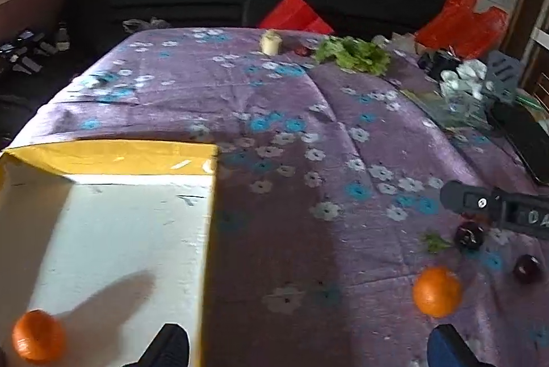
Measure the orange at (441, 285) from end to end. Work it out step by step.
Real span ≈ 3.7 cm
Opposite edges: (422, 313), (452, 271)
Span in pixels = √((452 - 422)² + (313 - 271)²) = 52 px
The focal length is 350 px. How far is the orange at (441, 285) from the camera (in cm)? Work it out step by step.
Depth = focal length · real span / span in pixels = 350 · 3.7 / 52 = 24.9 cm
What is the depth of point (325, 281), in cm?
25.7
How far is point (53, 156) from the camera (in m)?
0.254
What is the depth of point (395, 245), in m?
0.292
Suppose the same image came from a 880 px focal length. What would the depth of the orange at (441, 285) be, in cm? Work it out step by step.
Depth = focal length · real span / span in pixels = 880 · 3.7 / 52 = 62.6 cm
